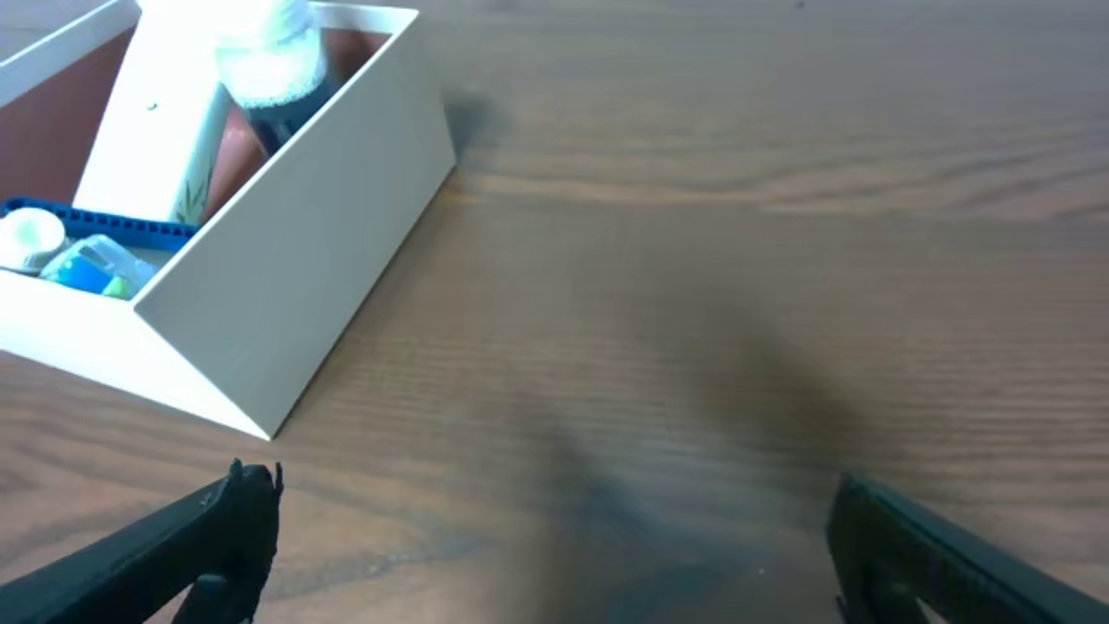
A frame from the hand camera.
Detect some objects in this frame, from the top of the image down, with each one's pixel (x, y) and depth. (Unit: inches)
- clear plastic bottle: [272, 61]; 8.9 in
- clear plastic bottle: [94, 264]; 7.1 in
- white box: [231, 331]; 7.8 in

